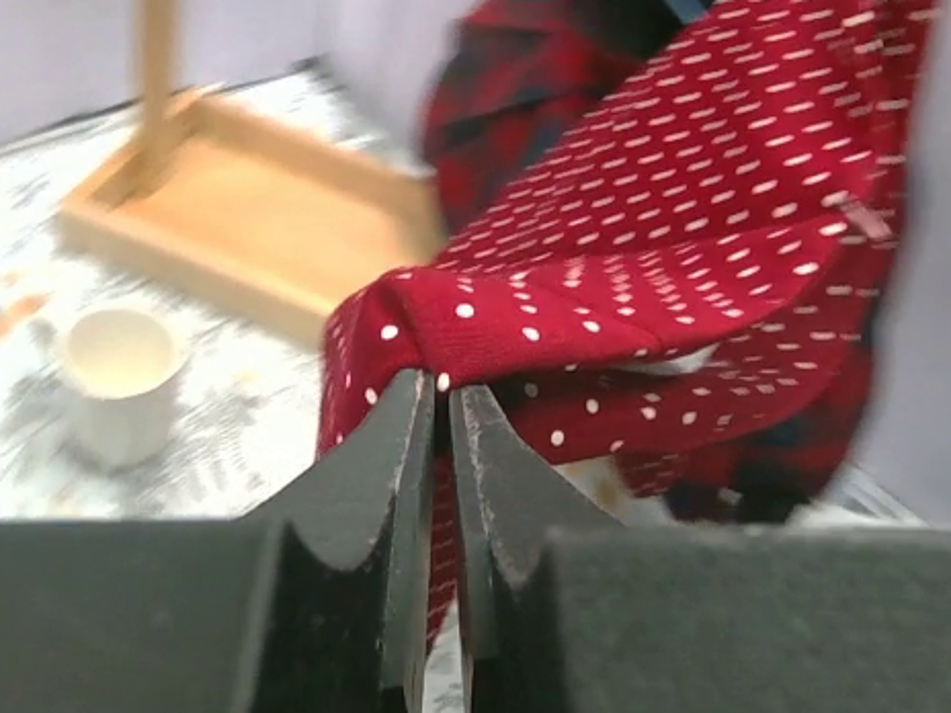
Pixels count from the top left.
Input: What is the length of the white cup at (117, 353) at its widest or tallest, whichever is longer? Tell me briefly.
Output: Judging from the image, the white cup at (117, 353) is about 12.1 centimetres long.
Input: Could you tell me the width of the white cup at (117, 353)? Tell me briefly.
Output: The width of the white cup at (117, 353) is 8.1 centimetres.
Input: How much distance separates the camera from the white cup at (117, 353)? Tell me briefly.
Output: The range from the camera to the white cup at (117, 353) is 56.9 centimetres.
